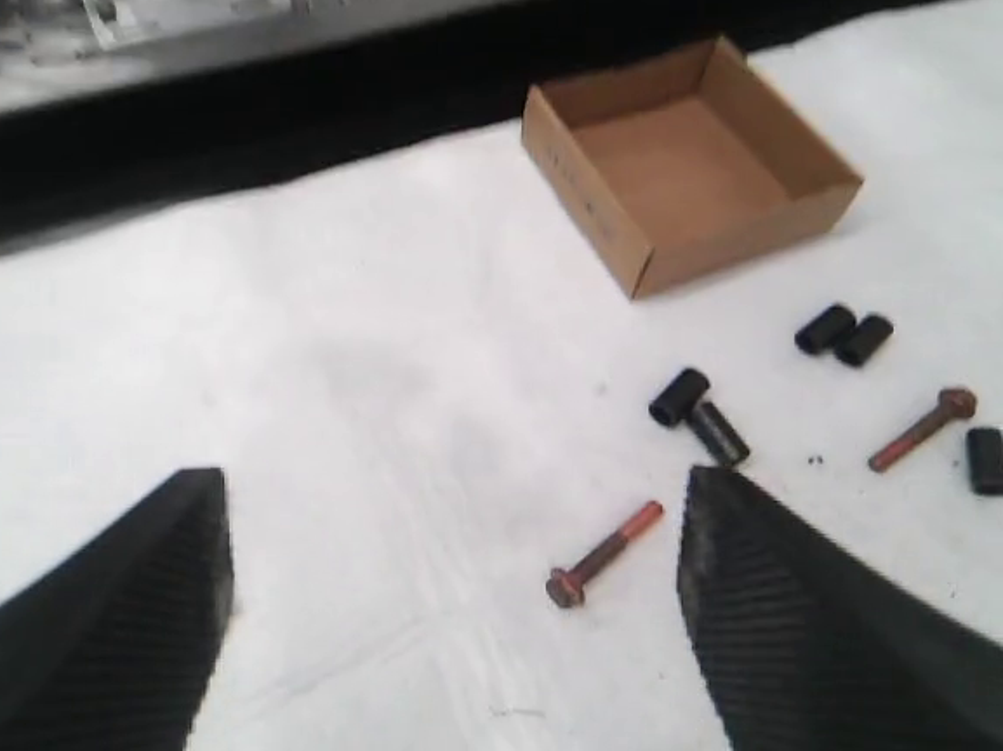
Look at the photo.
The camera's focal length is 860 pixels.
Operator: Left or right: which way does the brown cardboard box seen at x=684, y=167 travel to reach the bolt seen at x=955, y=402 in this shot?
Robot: right
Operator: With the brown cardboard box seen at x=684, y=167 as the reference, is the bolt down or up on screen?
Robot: down
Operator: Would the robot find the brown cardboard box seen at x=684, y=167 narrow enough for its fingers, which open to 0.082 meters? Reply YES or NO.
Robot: NO
